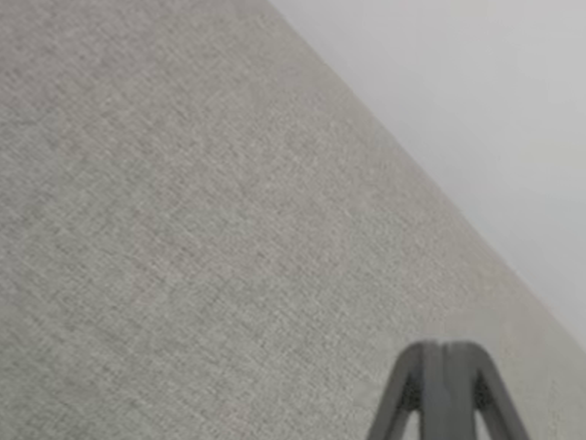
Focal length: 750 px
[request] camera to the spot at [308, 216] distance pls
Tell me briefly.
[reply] Approximately 32.0 centimeters.
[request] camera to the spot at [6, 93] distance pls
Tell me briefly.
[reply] Approximately 25.3 centimeters.
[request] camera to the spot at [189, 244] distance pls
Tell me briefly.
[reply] Approximately 26.4 centimeters.
